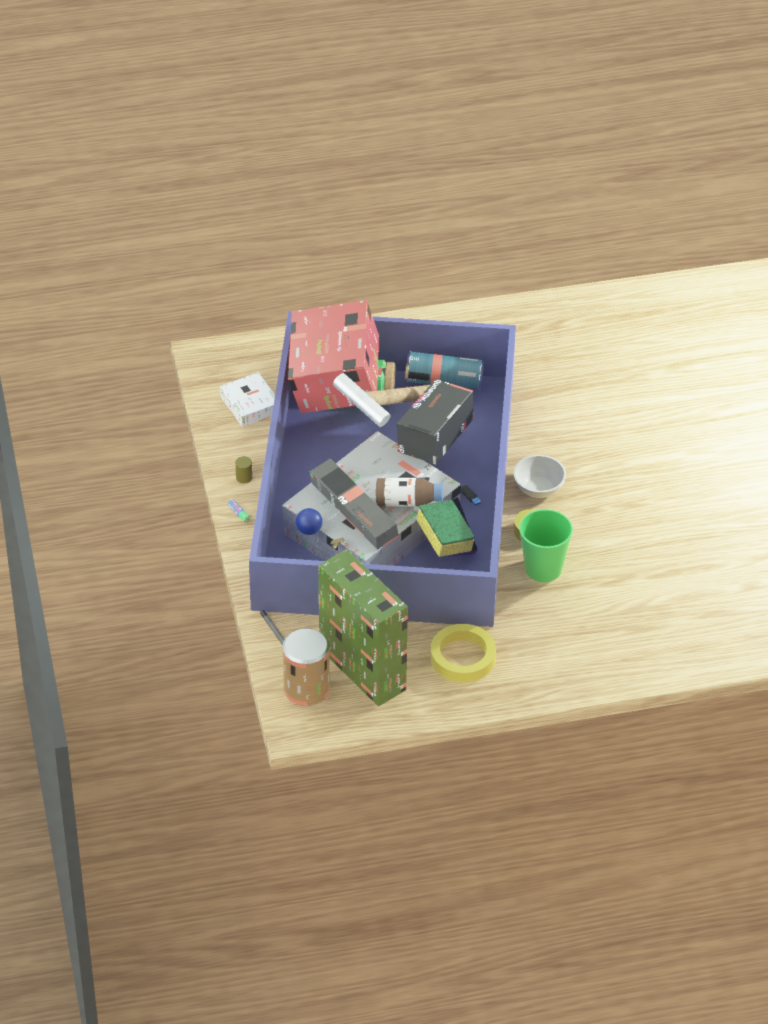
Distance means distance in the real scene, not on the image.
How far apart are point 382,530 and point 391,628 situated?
0.28 m

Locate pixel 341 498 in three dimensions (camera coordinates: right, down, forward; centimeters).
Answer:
(-7.0, -2.2, 495.0)

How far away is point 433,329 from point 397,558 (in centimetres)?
47.4

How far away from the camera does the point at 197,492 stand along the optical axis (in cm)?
632.1

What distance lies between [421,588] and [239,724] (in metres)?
1.13

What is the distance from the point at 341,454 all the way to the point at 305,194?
1940 mm

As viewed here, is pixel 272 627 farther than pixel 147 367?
No

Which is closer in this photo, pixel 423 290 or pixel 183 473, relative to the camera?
pixel 183 473

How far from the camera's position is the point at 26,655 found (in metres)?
5.38

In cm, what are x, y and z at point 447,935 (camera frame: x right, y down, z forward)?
(11.7, 78.3, 553.5)

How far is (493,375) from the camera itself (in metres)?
5.30

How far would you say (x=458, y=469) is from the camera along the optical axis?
5.14 metres

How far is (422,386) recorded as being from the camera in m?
5.17

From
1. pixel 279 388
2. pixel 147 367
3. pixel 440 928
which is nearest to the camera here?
pixel 279 388

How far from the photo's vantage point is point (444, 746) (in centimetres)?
584.7

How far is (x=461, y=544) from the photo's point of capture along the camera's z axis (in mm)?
4910

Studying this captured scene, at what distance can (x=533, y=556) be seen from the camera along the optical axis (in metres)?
4.92
